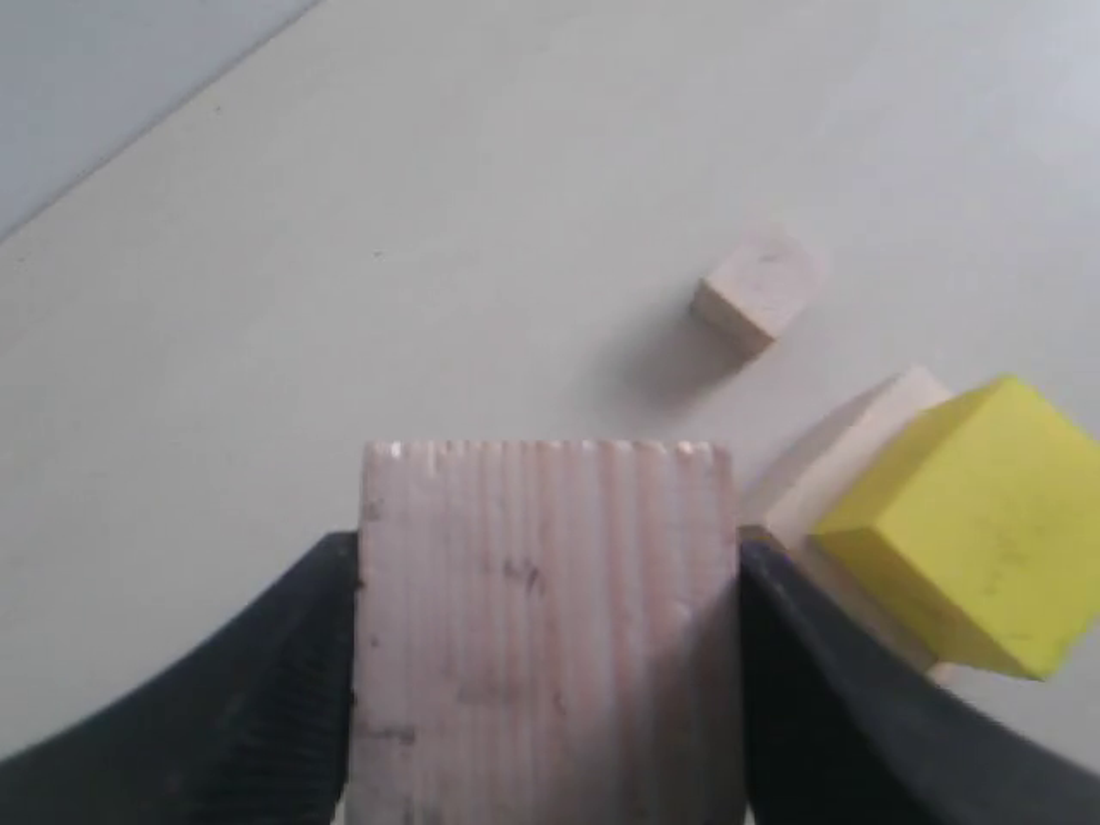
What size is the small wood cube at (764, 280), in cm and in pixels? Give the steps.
True size ~ 4.7 cm
Edge pixels: (722, 329), (796, 243)
Size in the image = sqrt((796 - 722)**2 + (329 - 243)**2) = 113 px
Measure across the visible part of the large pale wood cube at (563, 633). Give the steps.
True size ~ 4.5 cm
Edge pixels: (358, 633), (734, 633)
Size in the image = 734 - 358 = 376 px
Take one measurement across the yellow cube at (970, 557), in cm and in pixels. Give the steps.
True size ~ 7.9 cm
Edge pixels: (910, 626), (1082, 431)
Size in the image = sqrt((1082 - 910)**2 + (626 - 431)**2) = 260 px
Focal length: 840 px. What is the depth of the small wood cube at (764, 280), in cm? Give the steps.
Distance from the camera = focal length * true size / size in the image = 840 * 4.7 / 113 = 34.9 cm
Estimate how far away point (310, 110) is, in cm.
41.7
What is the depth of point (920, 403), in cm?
29.9
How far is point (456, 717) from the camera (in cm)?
7.3
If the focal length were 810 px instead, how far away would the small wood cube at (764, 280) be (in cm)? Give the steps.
Distance from the camera = focal length * true size / size in the image = 810 * 4.7 / 113 = 33.7 cm
